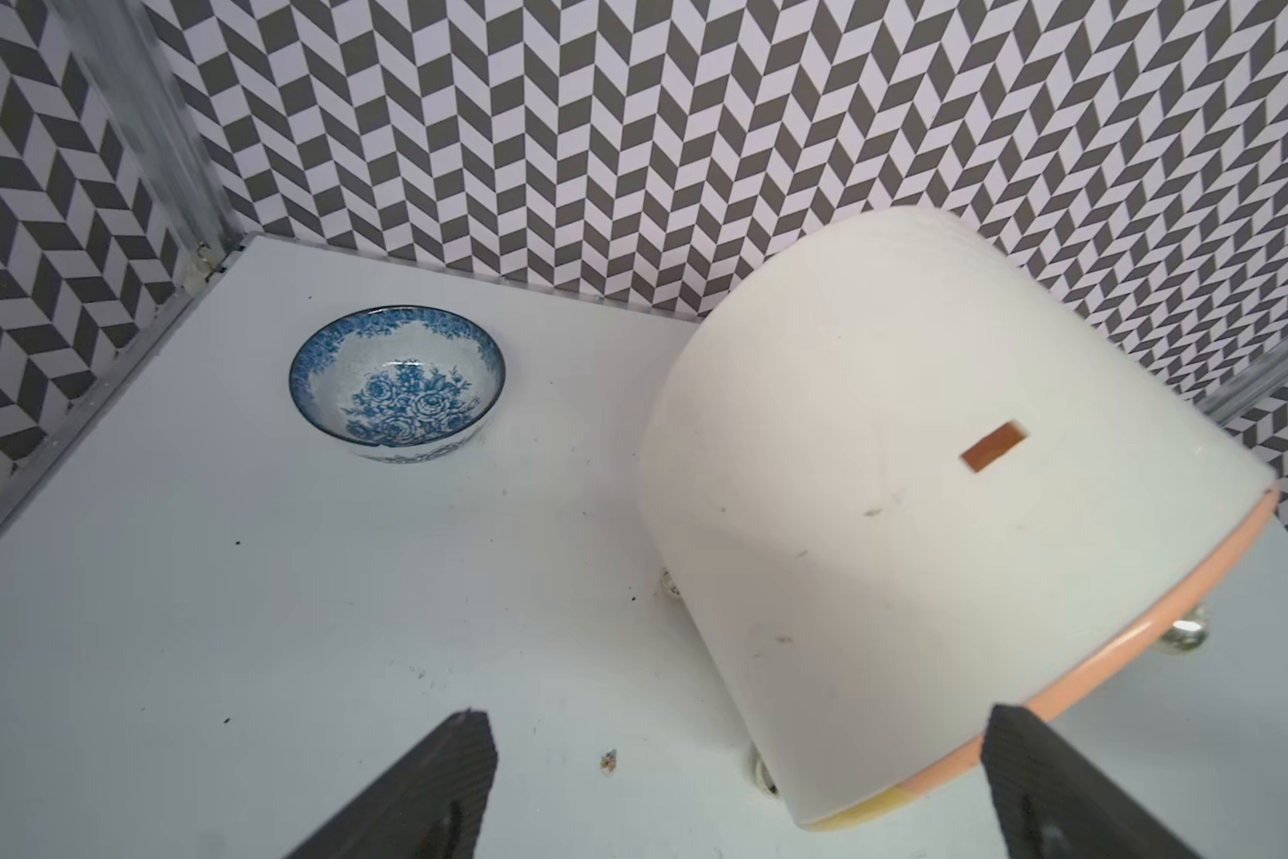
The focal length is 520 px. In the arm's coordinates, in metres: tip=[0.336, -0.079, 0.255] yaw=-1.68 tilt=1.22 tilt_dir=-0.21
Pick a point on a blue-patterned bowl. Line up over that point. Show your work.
Blue-patterned bowl: pixel (397, 380)
Where the gripper would land: (581, 854)
Gap right in the picture: about -0.178 m
Gap up in the picture: about 0.253 m
Picture right, in the arm's axes = (cos(yaw), sin(yaw)) = (cos(-1.68), sin(-1.68)) = (-0.109, -0.994)
Picture up, in the arm's axes = (-sin(yaw), cos(yaw)) = (0.994, -0.109)
Move = gap right * picture right + gap up * picture up = -0.178 * (-0.109, -0.994) + 0.253 * (0.994, -0.109) = (0.271, 0.149) m
Target = tip + move = (0.336, -0.079) + (0.271, 0.149) = (0.607, 0.070) m
Distance to move = sqrt(0.271^2 + 0.149^2) = 0.309 m
Already lined up (within 0.02 m)? 0.309 >= 0.02, so no
